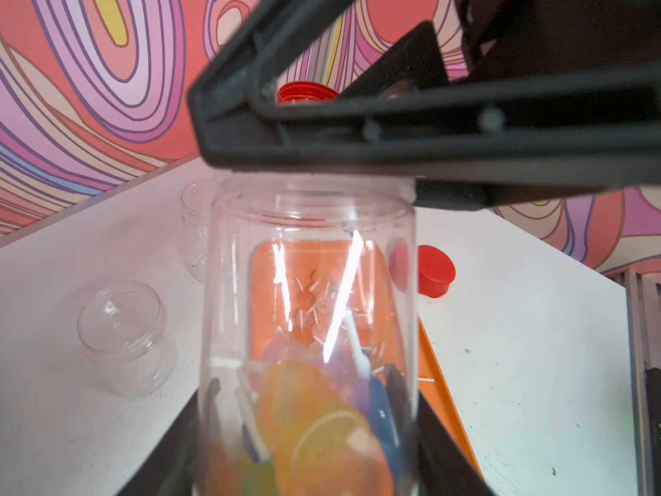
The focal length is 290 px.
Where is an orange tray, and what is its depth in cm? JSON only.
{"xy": [435, 390], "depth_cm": 32.7}
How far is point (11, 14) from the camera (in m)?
0.308
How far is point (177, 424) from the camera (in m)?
0.073
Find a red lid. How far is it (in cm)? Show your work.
Location: (435, 267)
Edges: (437, 248), (437, 297)
Size in the image = 297 - 248 = 49 px
Real size ≈ 6.8 cm
Distance = focal length · real size / size in the image = 290 · 6.8 / 49 = 40.2 cm
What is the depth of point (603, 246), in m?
0.534
